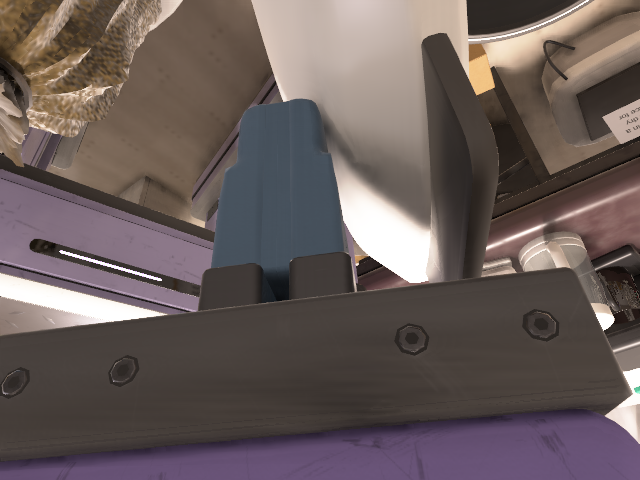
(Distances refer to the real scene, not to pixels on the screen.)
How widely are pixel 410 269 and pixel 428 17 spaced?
0.083 meters

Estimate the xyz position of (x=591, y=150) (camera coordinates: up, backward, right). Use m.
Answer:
(0.321, -1.591, 0.975)

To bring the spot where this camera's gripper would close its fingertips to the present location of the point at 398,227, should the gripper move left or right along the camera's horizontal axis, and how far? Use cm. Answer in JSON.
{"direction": "right", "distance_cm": 2.9}

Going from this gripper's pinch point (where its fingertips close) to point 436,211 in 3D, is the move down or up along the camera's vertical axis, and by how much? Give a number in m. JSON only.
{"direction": "down", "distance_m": 0.018}

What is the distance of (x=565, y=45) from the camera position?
121.4cm

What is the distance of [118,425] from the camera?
0.062 metres

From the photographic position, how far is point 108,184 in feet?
5.271

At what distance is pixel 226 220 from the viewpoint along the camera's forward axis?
0.298 feet

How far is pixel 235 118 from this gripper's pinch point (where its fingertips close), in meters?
1.351

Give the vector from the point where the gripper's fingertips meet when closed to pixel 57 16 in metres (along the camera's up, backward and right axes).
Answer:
(0.141, -0.199, -0.186)

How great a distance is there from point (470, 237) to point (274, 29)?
82 millimetres

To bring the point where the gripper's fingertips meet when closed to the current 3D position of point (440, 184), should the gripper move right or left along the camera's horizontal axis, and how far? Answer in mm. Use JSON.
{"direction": "right", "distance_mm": 32}

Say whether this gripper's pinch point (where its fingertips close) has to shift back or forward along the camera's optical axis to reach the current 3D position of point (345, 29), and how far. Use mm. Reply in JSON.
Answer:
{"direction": "back", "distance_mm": 43}

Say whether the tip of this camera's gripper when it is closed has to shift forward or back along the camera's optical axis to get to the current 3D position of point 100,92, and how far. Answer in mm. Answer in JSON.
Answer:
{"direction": "forward", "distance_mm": 264}

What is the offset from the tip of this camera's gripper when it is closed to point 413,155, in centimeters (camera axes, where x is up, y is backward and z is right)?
(-0.7, 3.5, 2.8)

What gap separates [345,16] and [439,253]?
0.057 m

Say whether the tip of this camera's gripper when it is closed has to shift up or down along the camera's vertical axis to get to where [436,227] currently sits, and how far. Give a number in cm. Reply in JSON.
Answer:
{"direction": "down", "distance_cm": 2.2}

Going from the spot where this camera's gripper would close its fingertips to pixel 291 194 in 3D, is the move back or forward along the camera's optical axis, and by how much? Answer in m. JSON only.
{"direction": "back", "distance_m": 0.037}

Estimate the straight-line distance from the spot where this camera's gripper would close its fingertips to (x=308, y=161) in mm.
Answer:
32

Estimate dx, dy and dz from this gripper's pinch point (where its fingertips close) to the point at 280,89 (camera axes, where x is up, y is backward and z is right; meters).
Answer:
(0.028, -0.025, -0.006)
